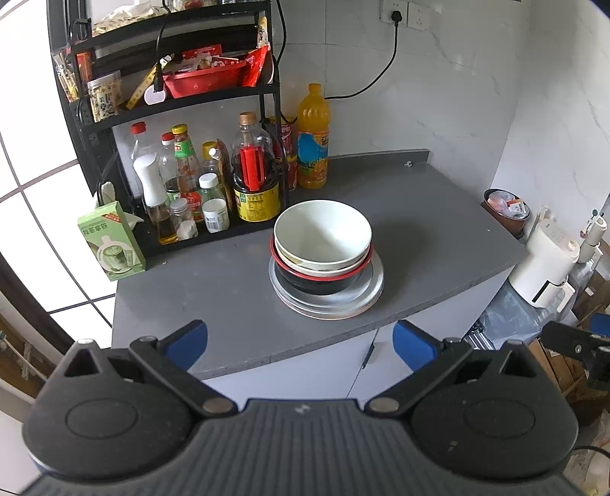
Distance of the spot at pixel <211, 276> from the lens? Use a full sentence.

The spot at pixel <211, 276> is at a depth of 540 mm.

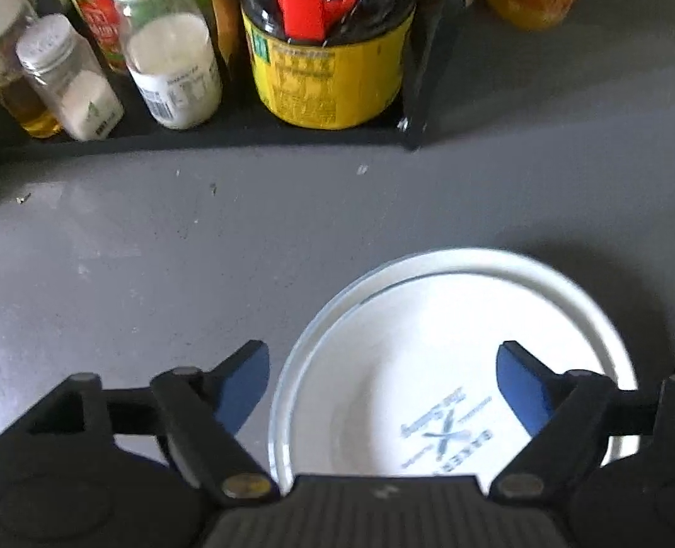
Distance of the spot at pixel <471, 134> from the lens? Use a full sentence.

The spot at pixel <471, 134> is at a depth of 314 mm.

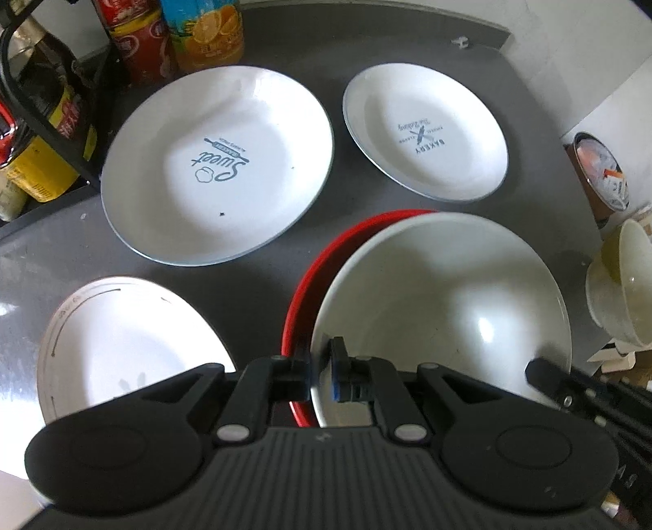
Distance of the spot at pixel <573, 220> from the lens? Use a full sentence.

The spot at pixel <573, 220> is at a depth of 282 mm.

